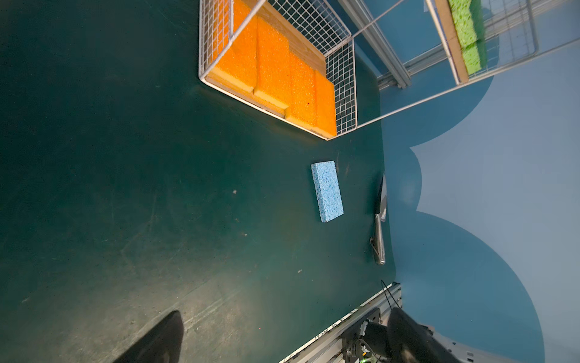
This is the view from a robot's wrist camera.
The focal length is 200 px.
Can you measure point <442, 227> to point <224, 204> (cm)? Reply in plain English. A string stretched from point <442, 227> to point <224, 204> would measure 69.9 cm.
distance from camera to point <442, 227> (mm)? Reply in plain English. The camera is separated from point <442, 227> by 657 mm.
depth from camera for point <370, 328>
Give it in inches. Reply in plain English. Point <370, 328> sits 19.0 in from the camera.
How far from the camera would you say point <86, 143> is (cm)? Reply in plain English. Point <86, 143> lies at roughly 18.9 cm from the camera.
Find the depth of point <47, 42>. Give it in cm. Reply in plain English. Looking through the camera, point <47, 42> is about 18.2 cm away.
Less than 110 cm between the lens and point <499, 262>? Yes
